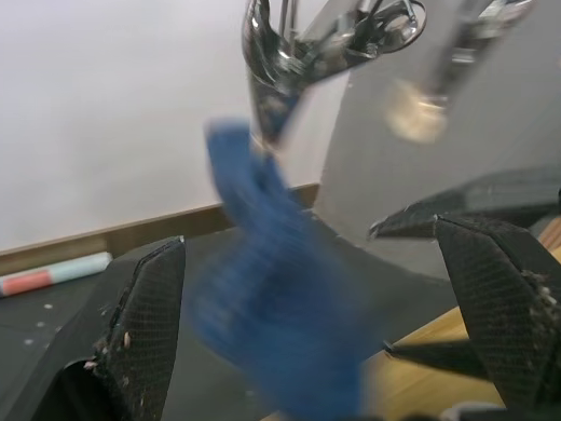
Determine whether point (67, 253) is positioned farther from the camera than point (517, 395).
yes

What's farther from the viewpoint: point (41, 288) or point (511, 290)?
point (41, 288)

How far does the camera sit from point (156, 405)? A rough figure will do.
8 centimetres

Can you measure point (529, 375) to point (67, 253)? A rough figure will do.
107 centimetres

Where along the depth axis is point (26, 244), counting from the camera? A rough figure will do.
95 centimetres

